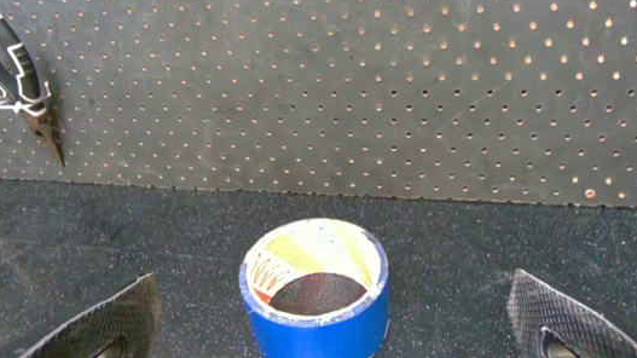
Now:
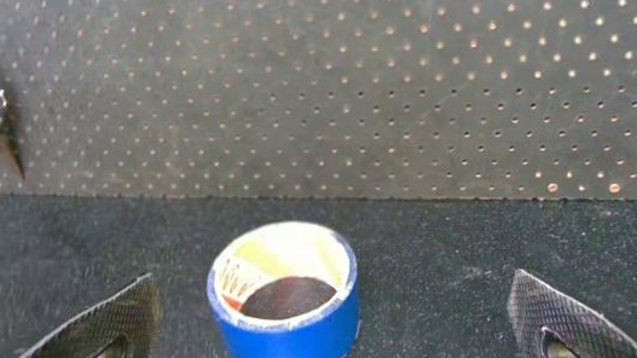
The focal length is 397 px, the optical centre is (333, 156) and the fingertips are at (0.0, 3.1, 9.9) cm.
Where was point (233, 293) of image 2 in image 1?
[263, 287]
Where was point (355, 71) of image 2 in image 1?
[390, 70]
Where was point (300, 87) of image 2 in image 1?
[333, 84]
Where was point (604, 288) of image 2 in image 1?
out of view
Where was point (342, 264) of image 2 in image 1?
[372, 263]
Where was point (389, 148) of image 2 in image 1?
[421, 147]
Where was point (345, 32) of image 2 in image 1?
[380, 29]
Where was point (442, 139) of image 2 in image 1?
[476, 140]
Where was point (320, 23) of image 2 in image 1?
[356, 20]
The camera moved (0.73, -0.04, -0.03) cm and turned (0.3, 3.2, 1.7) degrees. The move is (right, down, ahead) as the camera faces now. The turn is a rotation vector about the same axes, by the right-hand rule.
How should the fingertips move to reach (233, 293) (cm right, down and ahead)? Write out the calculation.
Same point in image 1: (263, 287)
Lens distortion: small
Corrected for the turn = (263, 287) rotated by (-0.3, -3.2, -1.7) degrees = (244, 293)
Disparity in x = 244 - 233 = 11 px
Pixels from centre = 244 - 333 = -89 px
Depth = (focal length * move right - pixels from centre * move ahead) / disparity = (397 * 0.73 - (-89) * (-0.03)) / 11 = (289.81 - 2.67) / 11 = 287.14 / 11 = 26.1 cm
Right of the camera = (x - centre x) * depth / focal length = (233 - 333) * 26.1 / 397 = -6.6 cm
Down from the camera = (y - centre y) * depth / focal length = (293 - 156) * 26.1 / 397 = 9.0 cm
Offset = (right, down, depth) - fingertips = (-6.6, 9.0, 26.1) - (0.0, 3.1, 9.9) = (-6.6, 5.9, 16.2) cm
Between the fingers? no
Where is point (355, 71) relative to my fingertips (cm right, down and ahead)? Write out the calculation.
Same point in image 1: (390, 70)
Lens distortion: small, but the shift is too small to rely on once the turn is undone
Estimated depth ~ 32.8 cm
Right of the camera = (x - centre x) * depth / focal length = (355 - 333) * 32.8 / 397 = 1.8 cm
Down from the camera = (y - centre y) * depth / focal length = (71 - 156) * 32.8 / 397 = -7.0 cm
Offset = (right, down, depth) - fingertips = (1.8, -7.0, 32.8) - (0.0, 3.1, 9.9) = (1.8, -10.1, 22.9) cm
Between the fingers? no
